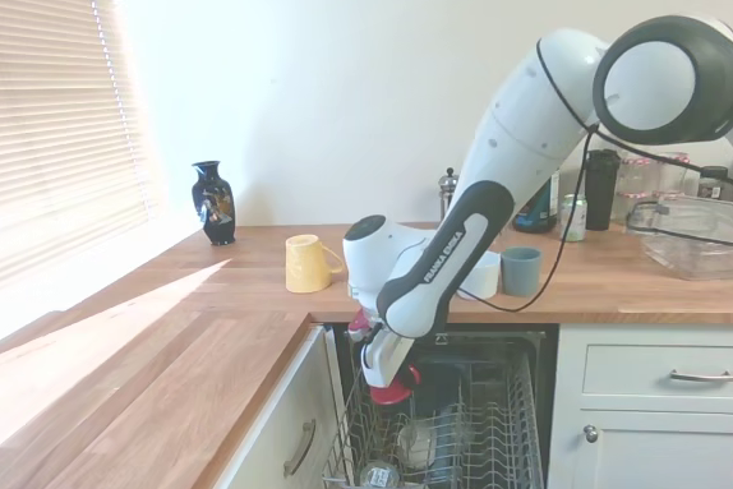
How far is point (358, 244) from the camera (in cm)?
73.8
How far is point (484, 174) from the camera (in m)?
0.59
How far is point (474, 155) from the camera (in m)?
0.60
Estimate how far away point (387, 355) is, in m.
0.83
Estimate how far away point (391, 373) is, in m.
0.84
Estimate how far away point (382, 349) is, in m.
0.81
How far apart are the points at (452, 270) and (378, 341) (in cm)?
22.9
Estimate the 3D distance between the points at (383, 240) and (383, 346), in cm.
17.7
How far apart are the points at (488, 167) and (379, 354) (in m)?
0.35
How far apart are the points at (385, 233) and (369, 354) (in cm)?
19.6
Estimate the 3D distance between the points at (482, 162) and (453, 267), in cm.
13.0
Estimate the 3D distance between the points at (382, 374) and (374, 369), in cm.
1.6
